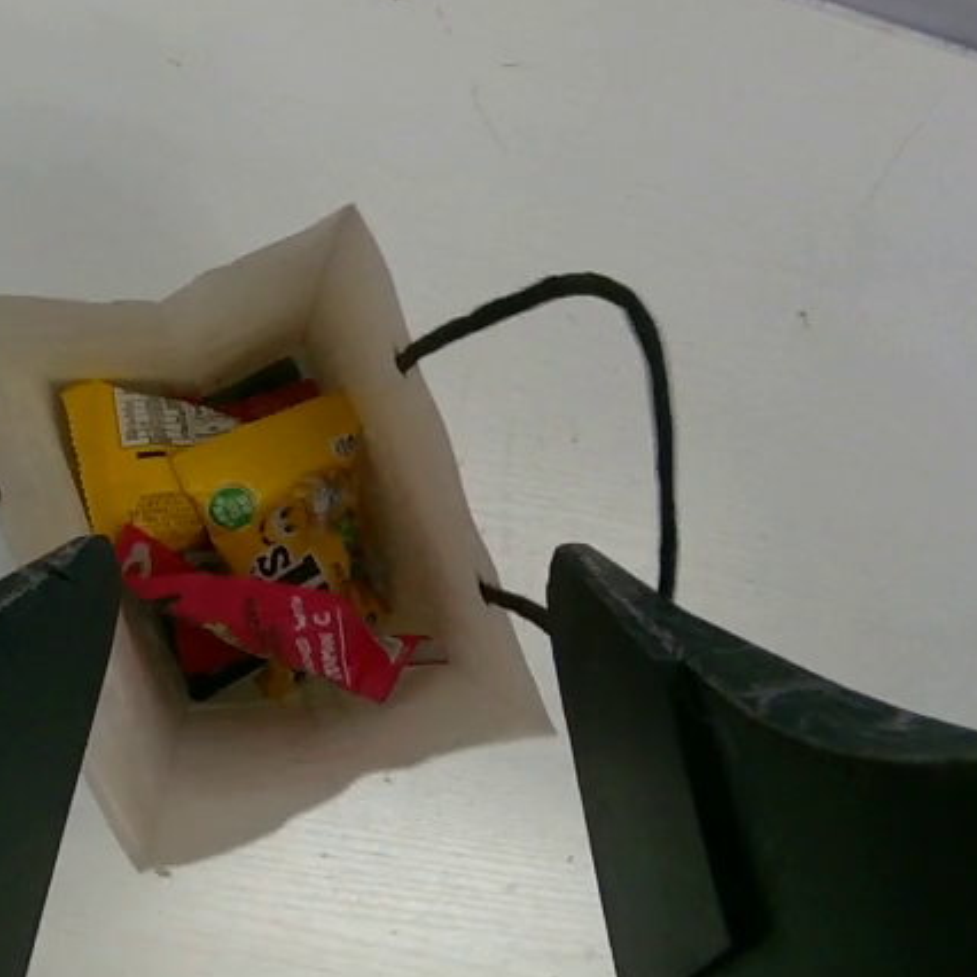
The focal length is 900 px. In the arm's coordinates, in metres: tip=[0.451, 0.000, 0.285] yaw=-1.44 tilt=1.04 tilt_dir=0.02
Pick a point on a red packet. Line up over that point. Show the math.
Red packet: at (310, 629)
Going straight down, the gripper lands at: (275, 575)
Offset right in the picture ≈ 0.010 m
Offset up in the picture ≈ -0.014 m
Picture right, in the arm's axes = (cos(yaw), sin(yaw)) = (cos(-1.44), sin(-1.44)) = (0.130, -0.991)
Picture up, in the arm's axes = (-sin(yaw), cos(yaw)) = (0.991, 0.130)
Move = offset right × picture right + offset up × picture up = 0.010 × (0.130, -0.991) + (-0.014) × (0.991, 0.130) = (-0.013, -0.012) m
Goal = tip + move = (0.451, 0.000) + (-0.013, -0.012) = (0.438, -0.012) m
Length of the move = √((-0.013)² + (-0.012)²) = 0.018 m
Lined up before moving (within 0.02 m)? 0.018 < 0.02, so yes
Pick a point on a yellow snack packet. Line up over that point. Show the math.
Yellow snack packet: at (127, 430)
Going straight down, the gripper lands at: (275, 575)
Offset right in the picture ≈ -0.045 m
Offset up in the picture ≈ 0.047 m
Picture right, in the arm's axes = (cos(yaw), sin(yaw)) = (cos(-1.44), sin(-1.44)) = (0.130, -0.991)
Picture up, in the arm's axes = (-sin(yaw), cos(yaw)) = (0.991, 0.130)
Move = offset right × picture right + offset up × picture up = -0.045 × (0.130, -0.991) + 0.047 × (0.991, 0.130) = (0.041, 0.051) m
Goal = tip + move = (0.451, 0.000) + (0.041, 0.051) = (0.492, 0.051) m
Length of the move = √(0.041² + 0.051²) = 0.065 m
Lined up before moving (within 0.02 m)? 0.065 ≥ 0.02, so no
